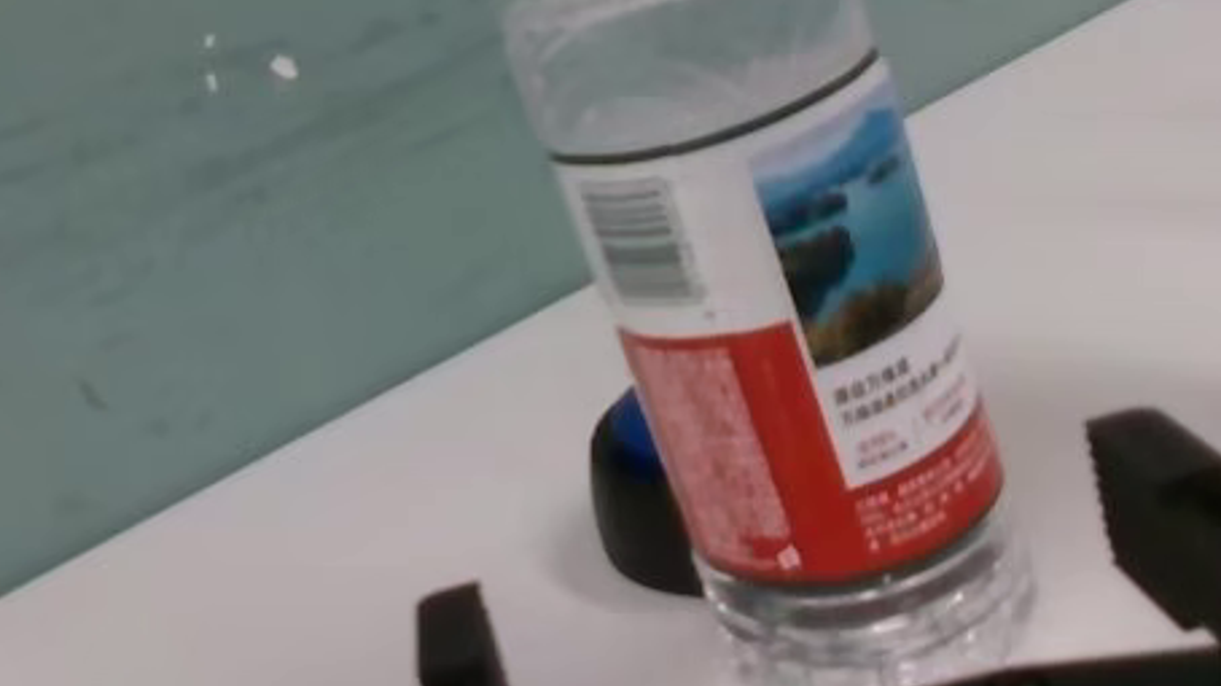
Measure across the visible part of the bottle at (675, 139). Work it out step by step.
Real span ≈ 6.0 cm
Edge pixels: (561, 178), (884, 68)
Apparent span = √((884 - 561)² + (178 - 68)²) = 341 px
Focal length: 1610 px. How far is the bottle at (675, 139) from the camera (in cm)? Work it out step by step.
Depth = focal length · real span / apparent span = 1610 · 6.0 / 341 = 28.3 cm
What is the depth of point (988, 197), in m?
0.568
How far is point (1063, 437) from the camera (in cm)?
39.8
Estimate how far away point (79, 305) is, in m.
0.542
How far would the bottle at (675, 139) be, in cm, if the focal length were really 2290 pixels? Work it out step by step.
Depth = focal length · real span / apparent span = 2290 · 6.0 / 341 = 40.3 cm
